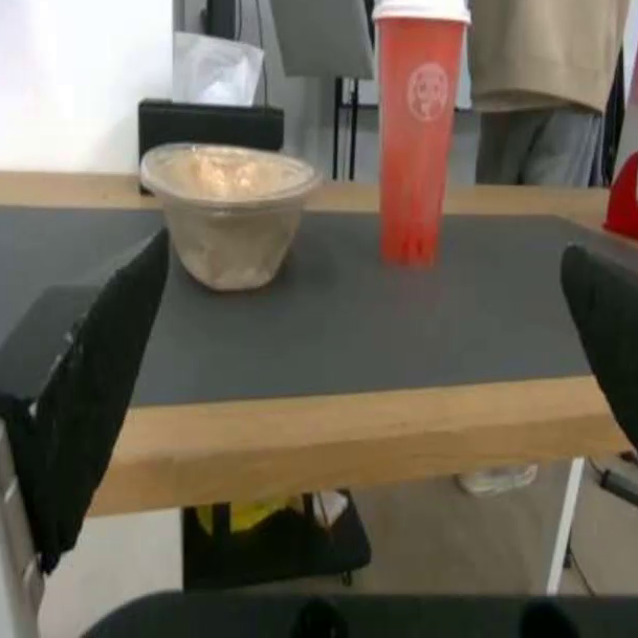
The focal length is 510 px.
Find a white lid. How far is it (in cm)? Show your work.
Position in the image: (427, 2)
Edge pixels: (381, 2), (467, 6)
Apparent size = √((467 - 381)² + (6 - 2)²) = 86 px
Real size ≈ 7.5 cm
Depth = focal length · real size / apparent size = 510 · 7.5 / 86 = 44.5 cm
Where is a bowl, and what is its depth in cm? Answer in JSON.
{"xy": [232, 201], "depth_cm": 33.8}
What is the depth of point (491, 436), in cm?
27.9
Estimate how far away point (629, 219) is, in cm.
65.4
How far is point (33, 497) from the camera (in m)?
0.079
